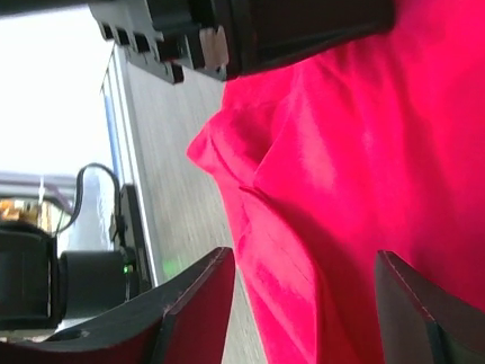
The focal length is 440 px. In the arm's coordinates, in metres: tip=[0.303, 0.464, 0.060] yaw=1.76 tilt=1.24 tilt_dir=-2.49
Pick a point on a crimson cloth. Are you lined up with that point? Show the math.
Crimson cloth: at (484, 141)
Going straight down, the gripper lands at: (377, 260)
Gap right in the image ≈ 0.050 m
Gap up in the image ≈ 0.035 m
Image right, in the arm's axes = (cos(yaw), sin(yaw)) = (cos(1.76), sin(1.76)) = (-0.188, 0.982)
Image up, in the arm's axes = (-sin(yaw), cos(yaw)) = (-0.982, -0.188)
Move = gap right * image right + gap up * image up = 0.050 * (-0.188, 0.982) + 0.035 * (-0.982, -0.188) = (-0.044, 0.043) m
Goal = tip + move = (0.303, 0.464) + (-0.044, 0.043) = (0.259, 0.507) m
Length of the move = sqrt((-0.044)^2 + 0.043^2) = 0.062 m
Lined up (within 0.02 m)? 0.062 >= 0.02, so no
